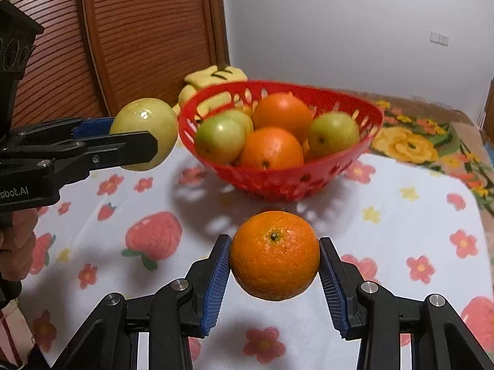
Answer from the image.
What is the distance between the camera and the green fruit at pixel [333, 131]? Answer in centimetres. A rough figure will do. Around 24 cm.
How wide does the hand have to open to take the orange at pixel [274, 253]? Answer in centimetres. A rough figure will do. 4 cm or so.
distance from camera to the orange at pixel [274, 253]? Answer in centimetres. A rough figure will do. Estimated at 10 cm.
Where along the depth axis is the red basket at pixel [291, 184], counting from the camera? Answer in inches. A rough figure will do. That's 8 in.
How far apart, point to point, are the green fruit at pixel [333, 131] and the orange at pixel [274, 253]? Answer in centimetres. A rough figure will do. About 17 cm, straight-line.
